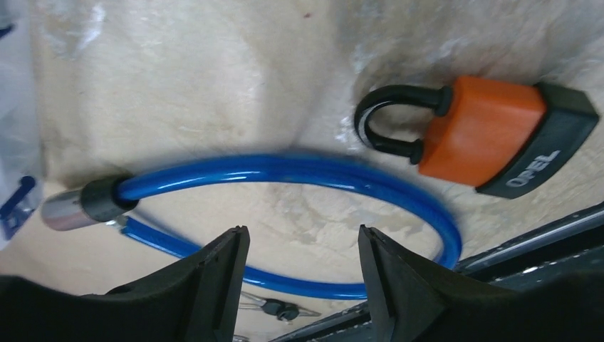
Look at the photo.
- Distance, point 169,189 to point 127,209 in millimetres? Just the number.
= 34
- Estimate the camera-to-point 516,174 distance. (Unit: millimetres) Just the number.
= 110
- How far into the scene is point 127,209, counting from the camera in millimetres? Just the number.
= 169
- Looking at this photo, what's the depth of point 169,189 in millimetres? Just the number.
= 157
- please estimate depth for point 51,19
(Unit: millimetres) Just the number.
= 108
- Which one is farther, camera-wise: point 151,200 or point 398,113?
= point 151,200
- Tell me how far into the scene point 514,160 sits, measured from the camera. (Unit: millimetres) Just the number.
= 106
